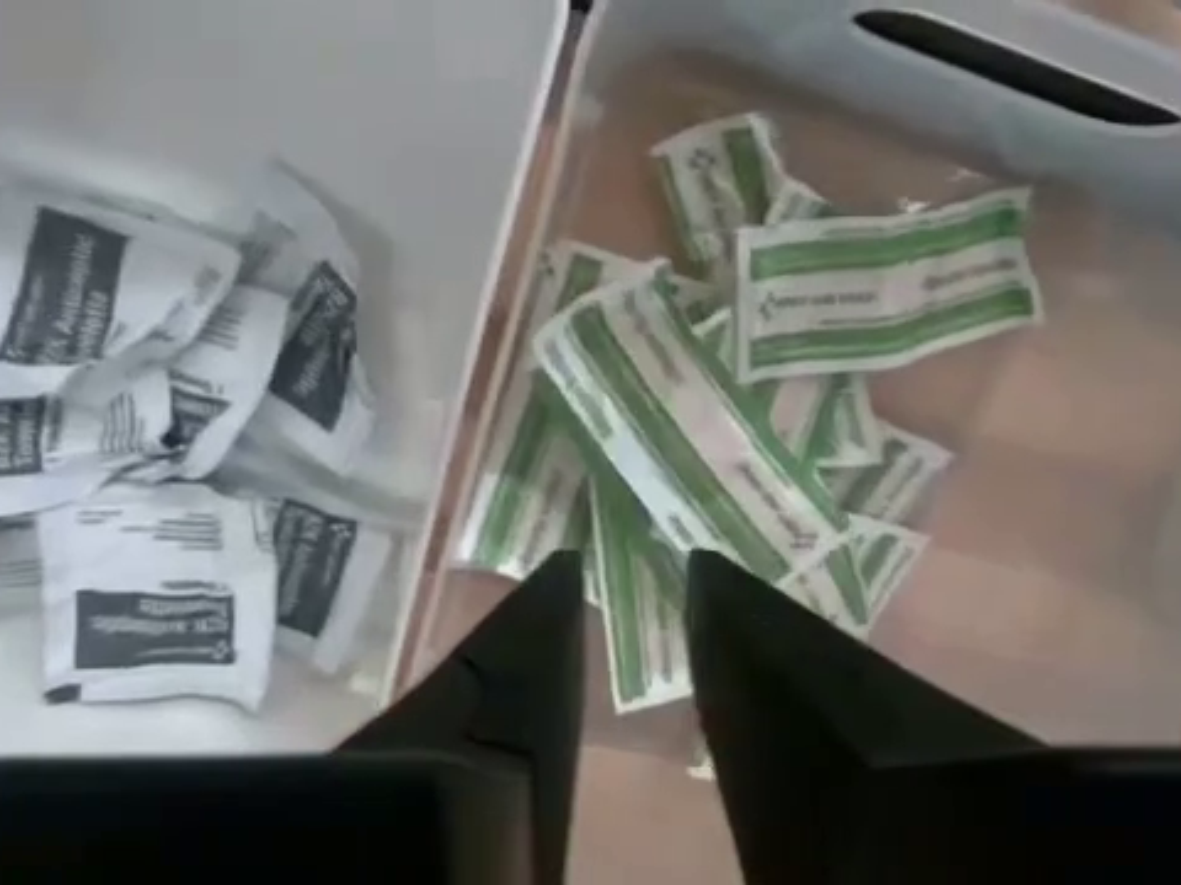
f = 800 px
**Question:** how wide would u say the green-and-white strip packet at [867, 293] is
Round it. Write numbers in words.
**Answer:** Three centimetres.

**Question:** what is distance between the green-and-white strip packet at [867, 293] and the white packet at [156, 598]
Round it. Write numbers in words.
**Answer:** Eighteen centimetres.

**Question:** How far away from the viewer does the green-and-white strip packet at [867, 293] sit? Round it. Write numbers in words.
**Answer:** Eighteen centimetres.

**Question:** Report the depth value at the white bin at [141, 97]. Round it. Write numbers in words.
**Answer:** Seventeen centimetres.

